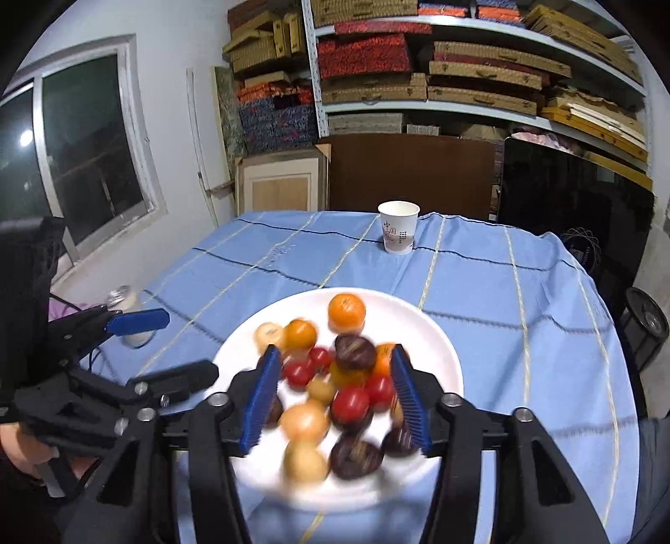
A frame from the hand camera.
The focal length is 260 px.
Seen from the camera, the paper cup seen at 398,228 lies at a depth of 42.6 centimetres.
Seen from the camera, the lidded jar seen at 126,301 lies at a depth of 29.5 centimetres.
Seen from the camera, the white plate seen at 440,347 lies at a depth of 25.2 centimetres.
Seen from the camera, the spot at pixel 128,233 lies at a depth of 99.7 centimetres.
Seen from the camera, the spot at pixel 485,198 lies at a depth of 103.3 centimetres.
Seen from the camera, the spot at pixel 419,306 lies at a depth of 35.0 centimetres.
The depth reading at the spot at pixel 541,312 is 28.3 centimetres.
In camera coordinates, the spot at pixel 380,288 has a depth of 39.3 centimetres.
